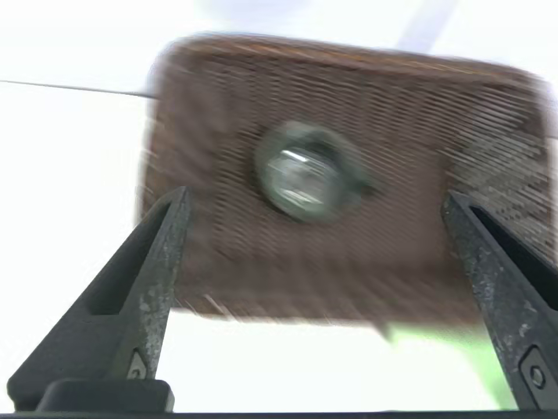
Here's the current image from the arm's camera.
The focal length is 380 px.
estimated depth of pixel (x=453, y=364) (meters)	0.334
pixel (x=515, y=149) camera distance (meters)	0.289
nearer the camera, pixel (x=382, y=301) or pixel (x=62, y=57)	pixel (x=382, y=301)
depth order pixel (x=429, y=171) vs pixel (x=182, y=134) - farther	pixel (x=429, y=171)
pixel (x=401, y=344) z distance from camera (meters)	0.337
